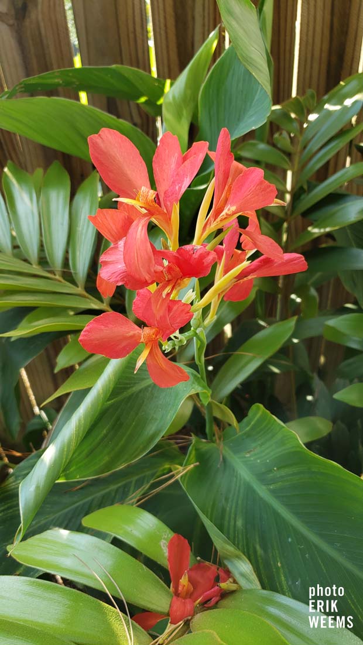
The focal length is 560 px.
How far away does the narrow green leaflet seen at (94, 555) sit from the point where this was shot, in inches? 21.8 inches.
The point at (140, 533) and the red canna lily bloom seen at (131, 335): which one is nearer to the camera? The red canna lily bloom seen at (131, 335).
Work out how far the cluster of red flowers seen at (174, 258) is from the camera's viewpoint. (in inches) 19.1 inches.
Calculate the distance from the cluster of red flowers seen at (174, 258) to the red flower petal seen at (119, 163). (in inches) 4.5 inches.
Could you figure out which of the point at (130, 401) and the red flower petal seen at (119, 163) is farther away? The point at (130, 401).
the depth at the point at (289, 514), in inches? 23.6 inches.
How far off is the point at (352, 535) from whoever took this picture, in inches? 21.9 inches.
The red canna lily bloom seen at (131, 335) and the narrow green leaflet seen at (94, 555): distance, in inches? 9.0 inches.
